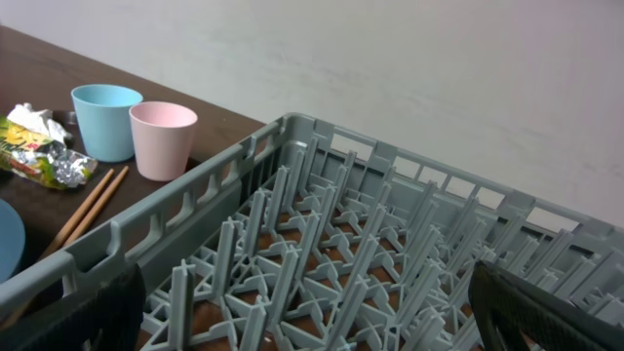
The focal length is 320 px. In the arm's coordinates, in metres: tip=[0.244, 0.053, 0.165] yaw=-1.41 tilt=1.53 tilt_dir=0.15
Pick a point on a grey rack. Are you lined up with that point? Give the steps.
Grey rack: at (393, 235)
Spot straight below the gripper: below the image
Error right in the image ≈ 0.144 m
Error up in the image ≈ 0.255 m
Image right, in the arm's axes = (cos(yaw), sin(yaw)) = (cos(-1.41), sin(-1.41)) = (0.160, -0.987)
Image up, in the arm's axes = (-sin(yaw), cos(yaw)) = (0.987, 0.160)
Move = error right · image right + error up · image up = 0.144 · (0.160, -0.987) + 0.255 · (0.987, 0.160) = (0.275, -0.101) m
Goal = tip + move = (0.244, 0.053) + (0.275, -0.101) = (0.519, -0.048) m
Distance to move = √(0.275² + (-0.101)²) = 0.293 m
Lined up (within 0.02 m)? 0.293 ≥ 0.02, so no
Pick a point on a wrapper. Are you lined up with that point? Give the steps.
Wrapper: at (35, 156)
Spot straight below the gripper: below the image
Error right in the image ≈ -0.254 m
Error up in the image ≈ 0.215 m
Image right, in the arm's axes = (cos(yaw), sin(yaw)) = (cos(-1.41), sin(-1.41)) = (0.160, -0.987)
Image up, in the arm's axes = (-sin(yaw), cos(yaw)) = (0.987, 0.160)
Move = error right · image right + error up · image up = -0.254 · (0.160, -0.987) + 0.215 · (0.987, 0.160) = (0.172, 0.285) m
Goal = tip + move = (0.244, 0.053) + (0.172, 0.285) = (0.416, 0.338) m
Distance to move = √(0.172² + 0.285²) = 0.333 m
Lined up (within 0.02 m)? 0.333 ≥ 0.02, so no
